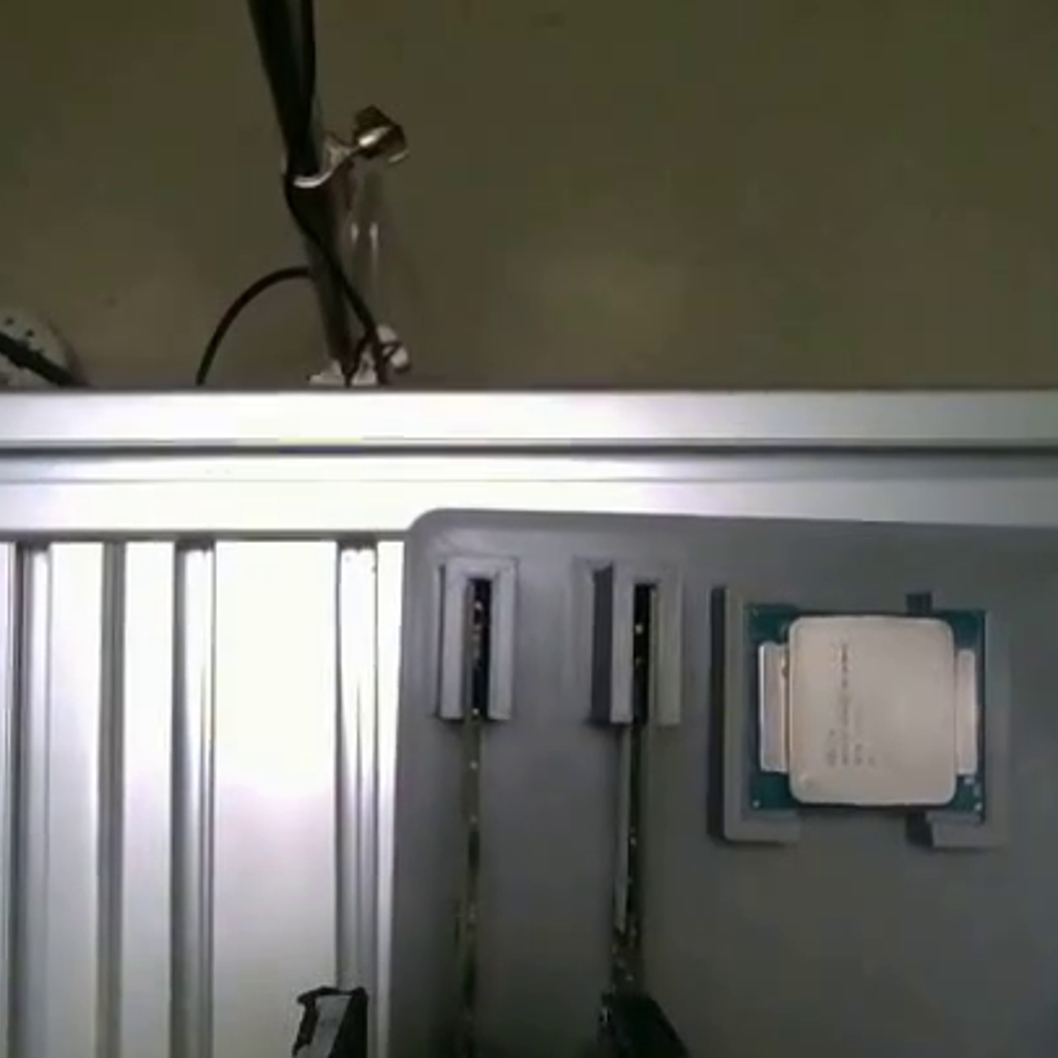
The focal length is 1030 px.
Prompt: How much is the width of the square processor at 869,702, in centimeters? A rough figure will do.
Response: 5 cm wide.

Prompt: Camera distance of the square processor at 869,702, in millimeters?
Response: Maybe 228 mm.

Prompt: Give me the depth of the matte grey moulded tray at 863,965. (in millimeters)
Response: Maybe 237 mm.

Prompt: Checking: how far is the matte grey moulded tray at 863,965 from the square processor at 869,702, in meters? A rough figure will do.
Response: I'd say 0.06 m.

